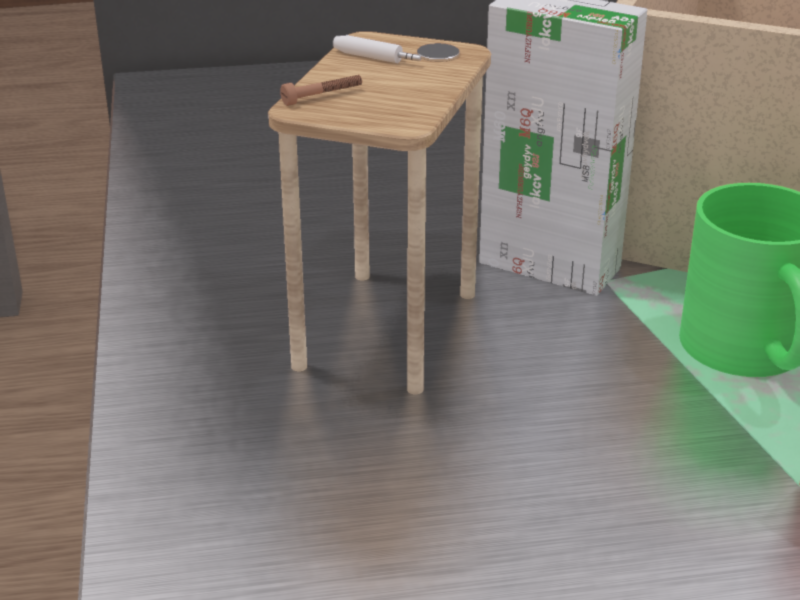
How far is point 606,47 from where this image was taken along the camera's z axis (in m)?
0.746

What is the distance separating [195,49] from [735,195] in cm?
57.4

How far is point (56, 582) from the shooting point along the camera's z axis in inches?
74.57

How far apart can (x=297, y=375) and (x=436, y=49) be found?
0.205 metres

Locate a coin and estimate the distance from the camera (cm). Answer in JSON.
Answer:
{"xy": [438, 52], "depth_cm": 74.0}

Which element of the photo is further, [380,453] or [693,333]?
[693,333]

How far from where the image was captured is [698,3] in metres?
1.017

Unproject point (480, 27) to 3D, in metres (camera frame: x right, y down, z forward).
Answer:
(0.074, -0.252, 1.196)

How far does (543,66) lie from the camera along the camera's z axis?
772mm

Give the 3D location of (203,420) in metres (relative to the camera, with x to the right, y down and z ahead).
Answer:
(-0.109, 0.067, 0.720)

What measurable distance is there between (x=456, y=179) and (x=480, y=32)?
278mm

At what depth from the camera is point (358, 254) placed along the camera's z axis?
2.749 ft

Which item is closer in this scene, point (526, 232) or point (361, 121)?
point (361, 121)

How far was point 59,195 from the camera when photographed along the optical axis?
115.64 inches

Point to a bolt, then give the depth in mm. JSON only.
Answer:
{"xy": [316, 88], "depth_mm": 682}

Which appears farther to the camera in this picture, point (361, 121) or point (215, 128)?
point (215, 128)

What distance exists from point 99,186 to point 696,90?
2357 mm

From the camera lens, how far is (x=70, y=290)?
2587 mm

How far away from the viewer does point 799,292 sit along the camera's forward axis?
694 mm
